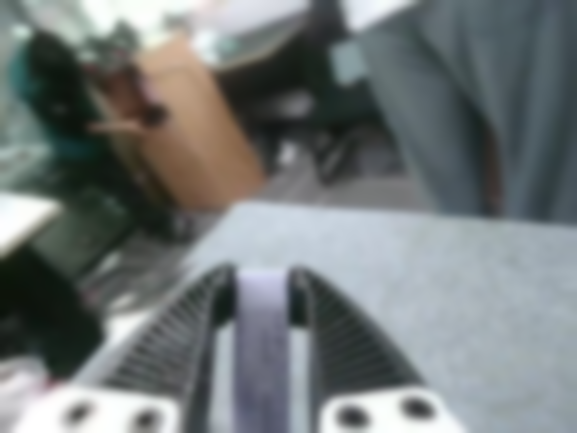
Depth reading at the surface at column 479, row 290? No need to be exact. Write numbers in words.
forty-three centimetres
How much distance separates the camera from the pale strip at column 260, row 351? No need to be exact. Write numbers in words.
twelve centimetres
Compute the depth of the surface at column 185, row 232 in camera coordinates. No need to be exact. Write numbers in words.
two hundred twenty-nine centimetres
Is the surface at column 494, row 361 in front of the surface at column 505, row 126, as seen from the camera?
yep
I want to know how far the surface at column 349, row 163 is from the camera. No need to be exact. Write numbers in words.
two hundred nine centimetres
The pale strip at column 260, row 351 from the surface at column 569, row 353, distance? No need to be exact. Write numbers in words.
thirty-five centimetres
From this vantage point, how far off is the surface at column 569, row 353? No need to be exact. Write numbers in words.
thirty-five centimetres
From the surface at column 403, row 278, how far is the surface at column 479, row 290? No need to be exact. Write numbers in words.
eight centimetres
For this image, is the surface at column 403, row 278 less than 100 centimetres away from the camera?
yep
